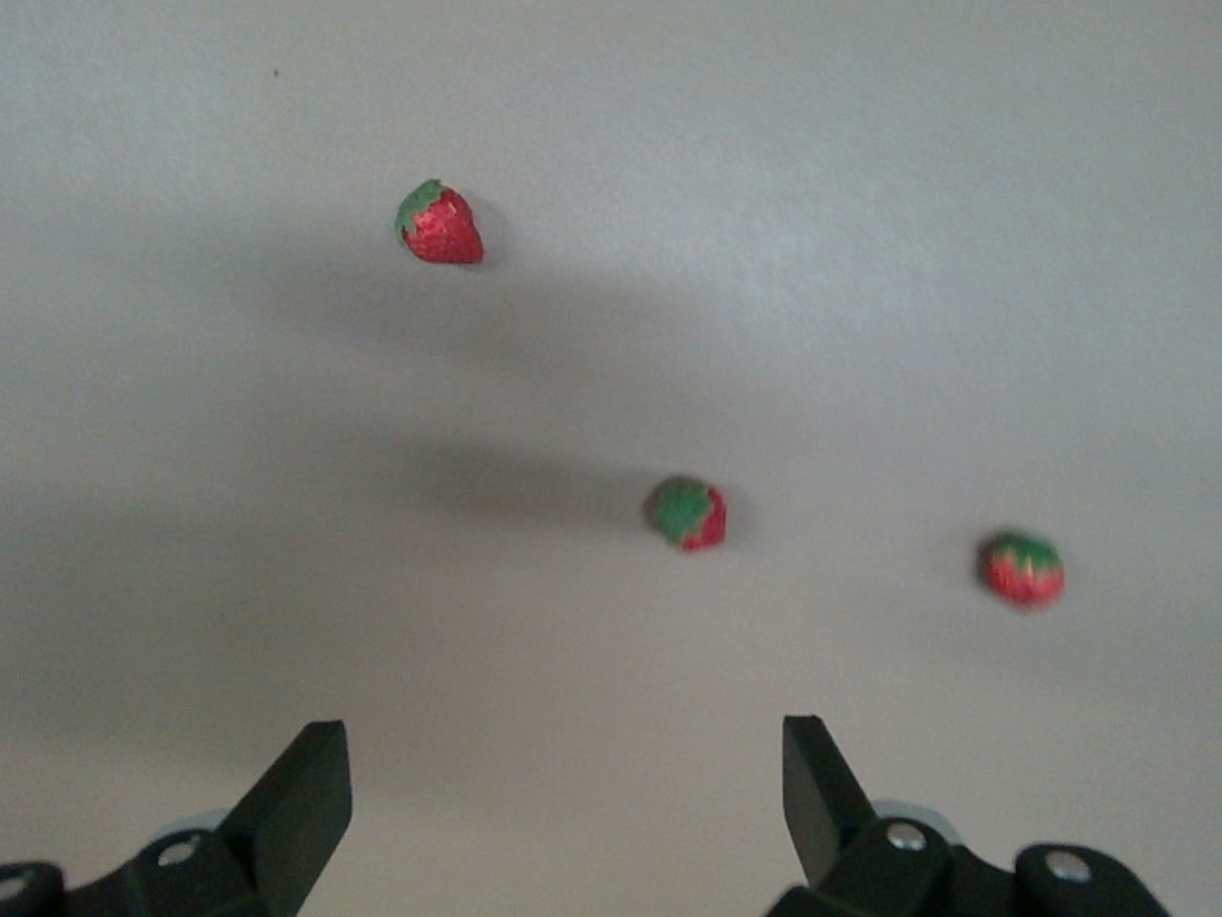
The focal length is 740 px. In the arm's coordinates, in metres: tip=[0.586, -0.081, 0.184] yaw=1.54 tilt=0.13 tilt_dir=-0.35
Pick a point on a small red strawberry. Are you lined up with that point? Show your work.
Small red strawberry: pixel (434, 220)
Where the gripper would land: (604, 492)
Error right in the picture ≈ -0.064 m
Error up in the picture ≈ 0.121 m
Picture right, in the arm's axes = (cos(yaw), sin(yaw)) = (cos(1.54), sin(1.54)) = (0.031, 1.000)
Picture up, in the arm's axes = (-sin(yaw), cos(yaw)) = (-1.000, 0.031)
Move = error right · picture right + error up · picture up = -0.064 · (0.031, 1.000) + 0.121 · (-1.000, 0.031) = (-0.123, -0.060) m
New position = tip + move = (0.586, -0.081) + (-0.123, -0.060) = (0.463, -0.141) m
Length of the move = √((-0.123)² + (-0.060)²) = 0.137 m
Lined up (within 0.02 m)? 0.137 ≥ 0.02, so no
